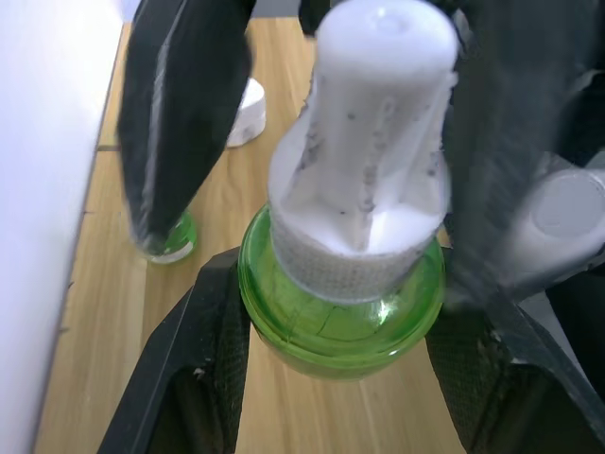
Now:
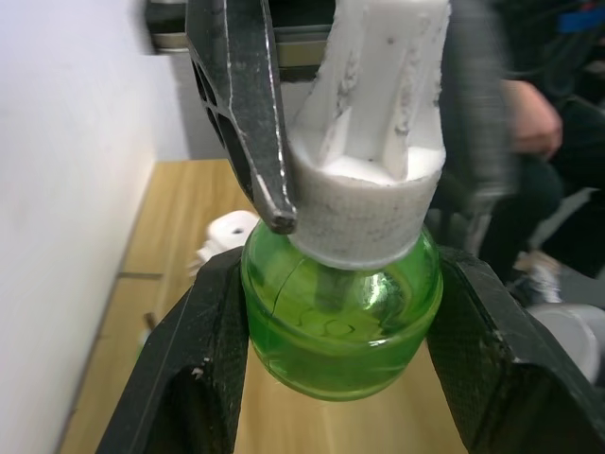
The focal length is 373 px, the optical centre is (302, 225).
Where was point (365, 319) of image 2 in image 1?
moved
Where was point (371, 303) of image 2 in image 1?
moved
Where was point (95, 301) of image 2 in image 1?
[73, 173]
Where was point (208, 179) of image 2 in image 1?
hidden
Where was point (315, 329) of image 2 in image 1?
moved
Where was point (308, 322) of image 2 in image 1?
moved
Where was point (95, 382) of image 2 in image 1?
[88, 256]
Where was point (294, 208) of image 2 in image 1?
moved
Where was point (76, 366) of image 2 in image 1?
[63, 240]
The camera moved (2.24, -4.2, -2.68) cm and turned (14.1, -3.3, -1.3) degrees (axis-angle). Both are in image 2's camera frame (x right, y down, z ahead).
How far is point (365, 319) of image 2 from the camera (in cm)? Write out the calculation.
In image 1: it moved, so can't triangulate
Estimated depth ≈ 6.5 cm
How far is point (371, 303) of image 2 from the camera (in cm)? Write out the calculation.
In image 1: it moved, so can't triangulate
Estimated depth ≈ 6.4 cm
